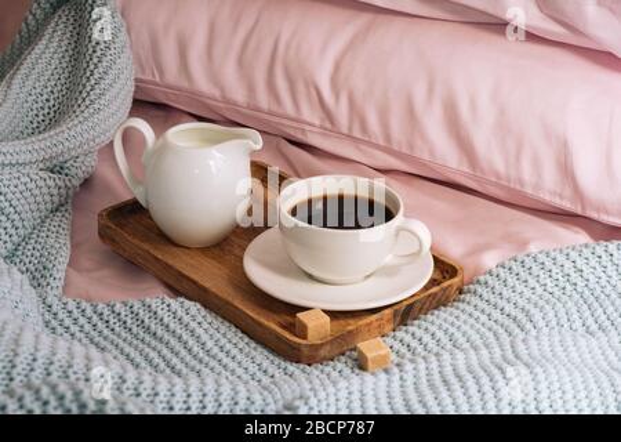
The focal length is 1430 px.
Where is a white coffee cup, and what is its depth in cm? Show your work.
Pixel: (345, 243)
Opposite edges: (279, 225), (431, 238)
Span in pixels = sqrt((431 - 279)^2 + (238 - 225)^2) = 153 px
True span ≈ 11.7 cm
Depth = focal length * true span / span in pixels = 1430 * 11.7 / 153 = 109.4 cm
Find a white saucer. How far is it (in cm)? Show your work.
Pixel: (329, 296)
Opposite edges: (244, 270), (421, 287)
Span in pixels = sqrt((421 - 244)^2 + (287 - 270)^2) = 178 px
True span ≈ 14.0 cm
Depth = focal length * true span / span in pixels = 1430 * 14.0 / 178 = 112.5 cm
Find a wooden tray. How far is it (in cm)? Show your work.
Pixel: (249, 300)
Opposite edges: (100, 236), (447, 303)
Span in pixels = sqrt((447 - 100)^2 + (303 - 236)^2) = 353 px
True span ≈ 28.1 cm
Depth = focal length * true span / span in pixels = 1430 * 28.1 / 353 = 113.8 cm
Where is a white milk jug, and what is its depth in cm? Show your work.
Pixel: (192, 178)
Opposite edges: (115, 140), (247, 206)
Span in pixels = sqrt((247 - 115)^2 + (206 - 140)^2) = 148 px
True span ≈ 12.1 cm
Depth = focal length * true span / span in pixels = 1430 * 12.1 / 148 = 116.9 cm
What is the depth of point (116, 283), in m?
1.177
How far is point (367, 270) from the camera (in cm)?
111.0
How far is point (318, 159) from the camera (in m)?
1.313
